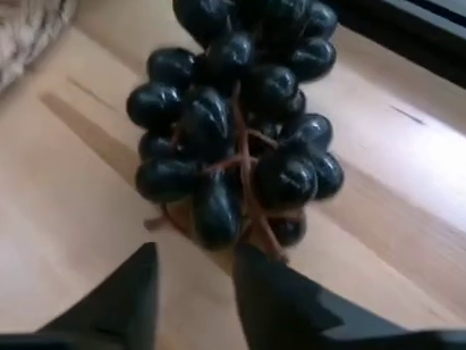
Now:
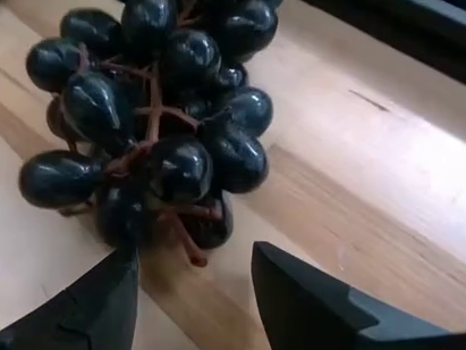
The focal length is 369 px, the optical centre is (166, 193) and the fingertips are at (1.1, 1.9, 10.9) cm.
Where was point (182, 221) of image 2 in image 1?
[269, 224]
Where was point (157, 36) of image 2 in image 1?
[241, 71]
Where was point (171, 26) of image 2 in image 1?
[251, 62]
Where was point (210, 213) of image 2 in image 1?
[297, 217]
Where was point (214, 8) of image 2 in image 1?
[281, 43]
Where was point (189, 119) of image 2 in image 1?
[268, 140]
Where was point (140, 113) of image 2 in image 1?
[235, 134]
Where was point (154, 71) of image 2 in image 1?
[235, 98]
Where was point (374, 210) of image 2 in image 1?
[419, 210]
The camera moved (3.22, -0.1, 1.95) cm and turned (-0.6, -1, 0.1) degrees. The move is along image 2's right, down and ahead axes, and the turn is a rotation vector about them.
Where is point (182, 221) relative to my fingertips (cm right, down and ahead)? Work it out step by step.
In image 1: (269, 224)
Lens distortion: small
With the camera's turn undone = (269, 224) rotated by (0.6, 1, -0.1) degrees = (276, 220)
Parallax in x = 276 - 182 = 94 px
Pixels from centre = 276 - 166 = 110 px
Depth = (focal length × move right - pixels from centre × move ahead) / parallax = (369 × 3.22 - 110 × 1.95) / 94 = (1188.18 - 214.5) / 94 = 973.68 / 94 = 10.4 cm
Right of the camera = (x - centre x) × depth / focal length = (182 - 166) × 10.4 / 369 = 0.5 cm
Down from the camera = (y - centre y) × depth / focal length = (221 - 193) × 10.4 / 369 = 0.8 cm
Offset = (right, down, depth) - fingertips = (0.5, 0.8, 10.4) - (1.1, 1.9, 10.9) = (-0.6, -1.1, -0.5) cm
Would closing now pinch that exact spot? maybe
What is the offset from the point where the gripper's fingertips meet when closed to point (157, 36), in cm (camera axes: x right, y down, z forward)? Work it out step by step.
In image 1: (241, 71)
Lens distortion: small
With the camera's turn undone = (241, 71) rotated by (0.6, 1, -0.1) degrees = (248, 66)
Parallax in x = 248 - 157 = 91 px
Pixels from centre = 248 - 166 = 82 px
Depth = (focal length × move right - pixels from centre × move ahead) / parallax = (369 × 3.22 - 82 × 1.95) / 91 = (1188.18 - 159.9) / 91 = 1028.28 / 91 = 11.3 cm
Right of the camera = (x - centre x) × depth / focal length = (157 - 166) × 11.3 / 369 = -0.3 cm
Down from the camera = (y - centre y) × depth / focal length = (36 - 193) × 11.3 / 369 = -4.8 cm
Offset = (right, down, depth) - fingertips = (-0.3, -4.8, 11.3) - (1.1, 1.9, 10.9) = (-1.4, -6.7, 0.4) cm
Would closing now pinch that exact spot? no
